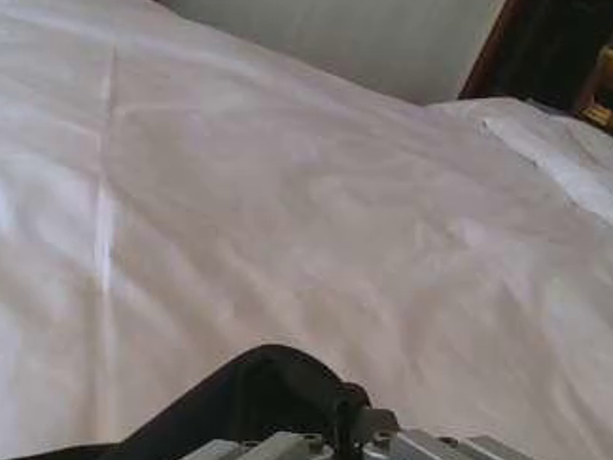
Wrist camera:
### Could you tell me how far apart point x=367, y=258 and point x=428, y=311 really are? Answer in a sentence.
The direct distance between point x=367, y=258 and point x=428, y=311 works out to 8.0cm.

### At what distance from the camera does point x=485, y=356 appear? Answer in a sentence.
Point x=485, y=356 has a depth from the camera of 56.3cm.

### Point x=161, y=19 is less than 200cm from camera, true? Answer yes or no.
yes

### Which has the larger depth value, point x=367, y=258 or point x=332, y=99? Answer in a sentence.
Comparing point x=332, y=99 and point x=367, y=258, the more distant object is point x=332, y=99.

### What's the distance to point x=307, y=148 from the camera position? Answer in a sentence.
The distance between the camera and point x=307, y=148 comes out to 84.0cm.

### What's the distance from my viewpoint to point x=428, y=311? Answer in a sentence.
Seen from the camera, point x=428, y=311 lies at a depth of 59.2cm.

### point x=583, y=364 further than 40cm from cam
Answer yes or no.
yes

### Distance, point x=161, y=19 to point x=583, y=364? Answer in a sentence.
Point x=161, y=19 and point x=583, y=364 are 81.0cm apart.

